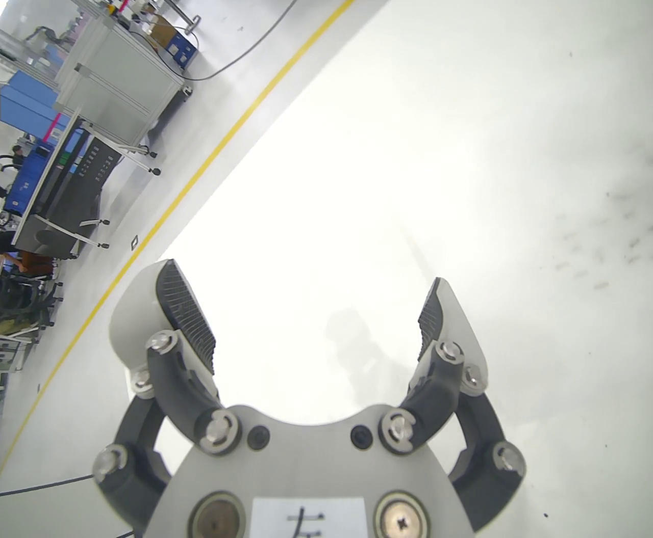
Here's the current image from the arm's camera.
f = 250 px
does the spot seen at (408, 152) sit further than 0.1 m away from the lens
Write 1 for yes and 0 for no.
1
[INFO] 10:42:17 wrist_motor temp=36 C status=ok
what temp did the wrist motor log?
The wrist motor logged 36 C.
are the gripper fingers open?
yes, they're open
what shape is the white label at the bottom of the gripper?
rectangular
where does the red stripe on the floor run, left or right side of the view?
The stripe on the floor is yellow, not red, and it runs along the left side.
